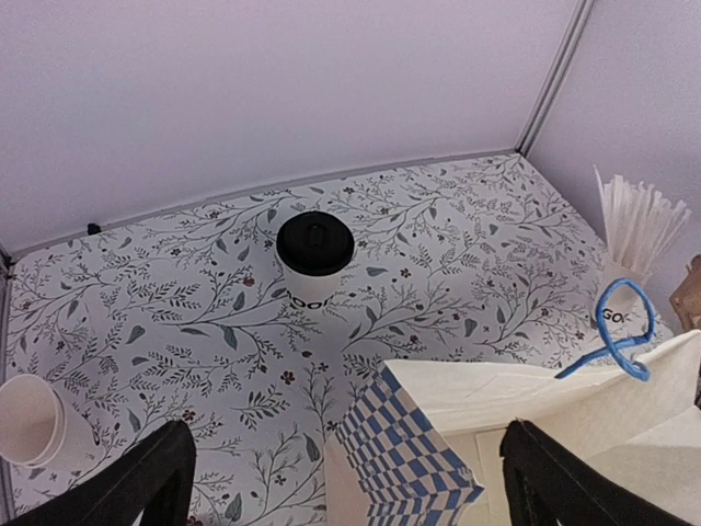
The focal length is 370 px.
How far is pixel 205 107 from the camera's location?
19.33 inches

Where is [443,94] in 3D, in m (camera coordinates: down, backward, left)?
(-0.316, -0.662, -0.186)

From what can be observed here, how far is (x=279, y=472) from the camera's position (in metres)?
0.356

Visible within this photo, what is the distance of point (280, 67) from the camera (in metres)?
0.493

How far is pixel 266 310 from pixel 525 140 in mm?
787

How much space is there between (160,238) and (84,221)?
0.157 m

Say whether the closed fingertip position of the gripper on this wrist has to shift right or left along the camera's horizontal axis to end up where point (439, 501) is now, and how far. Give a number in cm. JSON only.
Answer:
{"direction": "right", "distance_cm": 4.7}

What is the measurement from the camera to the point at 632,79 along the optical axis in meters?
0.558

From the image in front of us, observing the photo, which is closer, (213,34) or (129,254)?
(213,34)

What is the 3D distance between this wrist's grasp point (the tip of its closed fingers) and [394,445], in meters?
0.112

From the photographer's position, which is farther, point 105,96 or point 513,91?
point 513,91

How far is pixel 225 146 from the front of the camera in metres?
0.558

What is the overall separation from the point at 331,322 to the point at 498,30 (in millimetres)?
610

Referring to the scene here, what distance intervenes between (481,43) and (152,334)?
2.400ft

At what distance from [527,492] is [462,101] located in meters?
0.752

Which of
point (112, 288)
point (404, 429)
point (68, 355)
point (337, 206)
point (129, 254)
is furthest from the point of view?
point (337, 206)

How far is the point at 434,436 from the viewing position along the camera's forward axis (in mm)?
150

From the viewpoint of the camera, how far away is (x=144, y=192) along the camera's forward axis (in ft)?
1.795

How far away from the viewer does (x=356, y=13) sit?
1.539ft

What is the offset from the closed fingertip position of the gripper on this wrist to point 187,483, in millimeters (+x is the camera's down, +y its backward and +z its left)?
(13, 7, 46)

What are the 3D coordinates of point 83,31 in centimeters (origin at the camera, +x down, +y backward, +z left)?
(-27.8, -32.0, 32.3)

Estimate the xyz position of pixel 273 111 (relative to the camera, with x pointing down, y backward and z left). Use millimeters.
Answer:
(-230, -548, 116)

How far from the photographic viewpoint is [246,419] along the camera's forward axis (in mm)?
389

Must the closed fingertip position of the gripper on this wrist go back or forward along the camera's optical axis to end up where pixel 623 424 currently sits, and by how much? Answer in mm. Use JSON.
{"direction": "forward", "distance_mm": 149}

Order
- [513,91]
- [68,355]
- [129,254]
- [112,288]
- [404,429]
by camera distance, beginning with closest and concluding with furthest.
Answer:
[404,429]
[68,355]
[112,288]
[129,254]
[513,91]

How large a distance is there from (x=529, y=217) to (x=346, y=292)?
16.82 inches

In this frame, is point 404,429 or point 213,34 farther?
point 213,34
